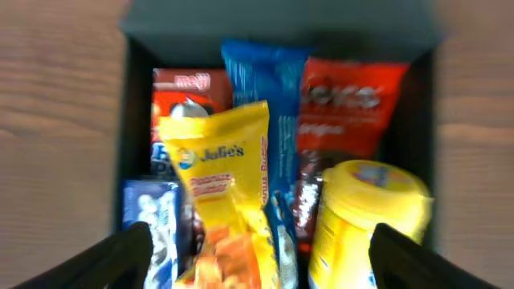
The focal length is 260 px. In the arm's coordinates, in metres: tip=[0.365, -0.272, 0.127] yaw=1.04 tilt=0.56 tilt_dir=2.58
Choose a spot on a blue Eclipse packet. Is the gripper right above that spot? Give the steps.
Blue Eclipse packet: at (148, 213)
Spot straight below the gripper: (255, 216)
Gap right in the picture ≈ -0.063 m
Gap up in the picture ≈ -0.001 m
Picture right, in the arm's axes = (cos(yaw), sin(yaw)) = (cos(1.04), sin(1.04)) = (0.506, 0.862)
Picture up, in the arm's axes = (-sin(yaw), cos(yaw)) = (-0.862, 0.506)
Move = gap right × picture right + gap up × picture up = -0.063 × (0.506, 0.862) + (-0.001) × (-0.862, 0.506) = (-0.031, -0.055) m
Target = tip + move = (0.365, -0.272) + (-0.031, -0.055) = (0.334, -0.327) m
Distance to move = √((-0.031)² + (-0.055)²) = 0.063 m
Lined up (within 0.02 m)? 0.063 ≥ 0.02, so no
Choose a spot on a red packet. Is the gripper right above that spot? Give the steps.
Red packet: at (345, 104)
Spot straight below the gripper: (255, 216)
Gap right in the picture ≈ 0.063 m
Gap up in the picture ≈ 0.072 m
Picture right, in the arm's axes = (cos(yaw), sin(yaw)) = (cos(1.04), sin(1.04)) = (0.506, 0.862)
Picture up, in the arm's axes = (-sin(yaw), cos(yaw)) = (-0.862, 0.506)
Move = gap right × picture right + gap up × picture up = 0.063 × (0.506, 0.862) + 0.072 × (-0.862, 0.506) = (-0.030, 0.091) m
Target = tip + move = (0.365, -0.272) + (-0.030, 0.091) = (0.335, -0.181) m
Distance to move = √((-0.030)² + 0.091²) = 0.096 m
Lined up (within 0.02 m)? 0.096 ≥ 0.02, so no
